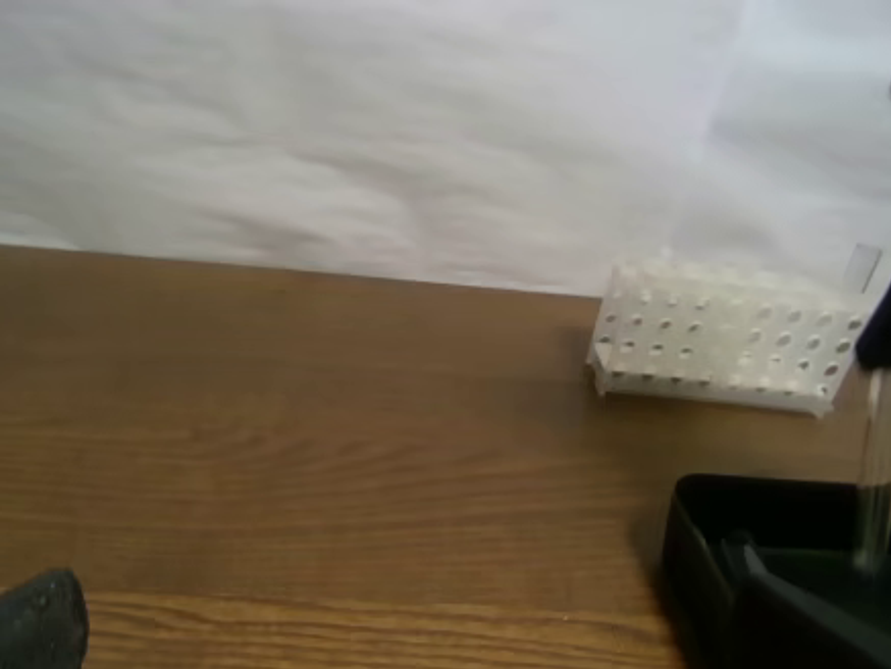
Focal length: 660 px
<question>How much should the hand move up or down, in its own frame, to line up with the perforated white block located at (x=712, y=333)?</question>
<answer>Down: 10.9 centimetres.</answer>
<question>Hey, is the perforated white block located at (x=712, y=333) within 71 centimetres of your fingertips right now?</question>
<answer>Yes.</answer>
